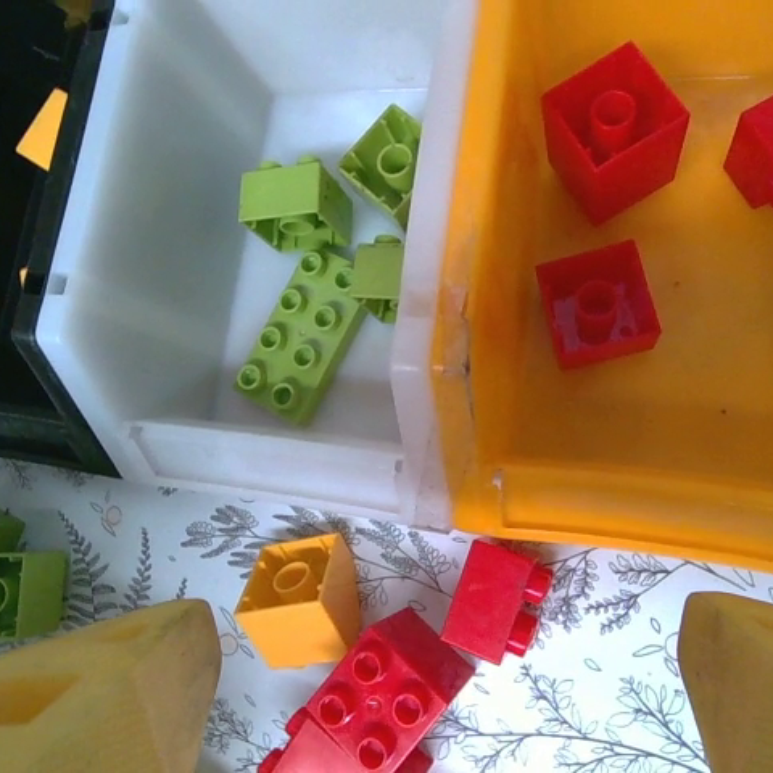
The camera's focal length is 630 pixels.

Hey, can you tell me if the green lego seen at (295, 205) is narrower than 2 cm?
no
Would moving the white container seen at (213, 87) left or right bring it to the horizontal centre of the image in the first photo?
right
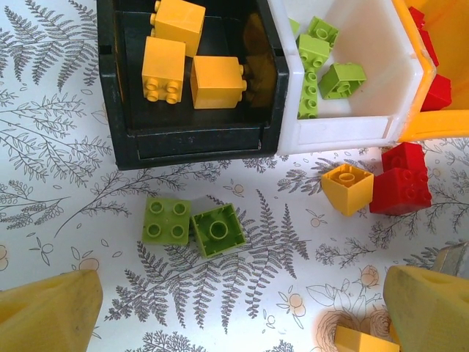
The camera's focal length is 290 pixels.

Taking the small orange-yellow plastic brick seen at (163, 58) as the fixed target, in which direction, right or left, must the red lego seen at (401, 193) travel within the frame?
left
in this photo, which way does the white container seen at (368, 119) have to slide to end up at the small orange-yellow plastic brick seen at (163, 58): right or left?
left
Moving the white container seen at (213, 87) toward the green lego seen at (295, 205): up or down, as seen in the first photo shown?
down
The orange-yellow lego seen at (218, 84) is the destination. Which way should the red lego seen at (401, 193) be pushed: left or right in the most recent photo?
left
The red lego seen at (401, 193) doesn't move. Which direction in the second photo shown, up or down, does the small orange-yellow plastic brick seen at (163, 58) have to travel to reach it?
down
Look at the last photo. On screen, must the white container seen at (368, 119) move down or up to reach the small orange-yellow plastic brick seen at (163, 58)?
up
